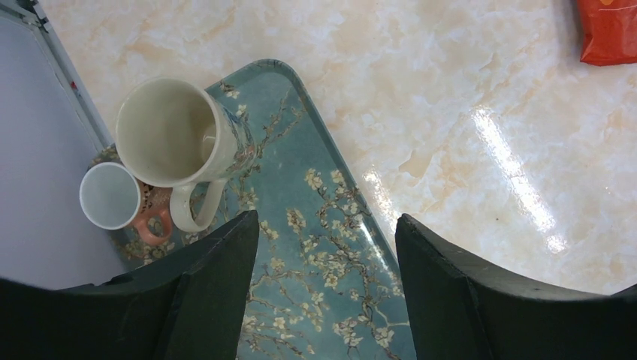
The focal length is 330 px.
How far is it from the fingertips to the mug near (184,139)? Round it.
27 cm

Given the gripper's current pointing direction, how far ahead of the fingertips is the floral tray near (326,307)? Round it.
5 cm

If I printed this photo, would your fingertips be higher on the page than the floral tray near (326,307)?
yes

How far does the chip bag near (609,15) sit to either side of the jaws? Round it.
30 cm right

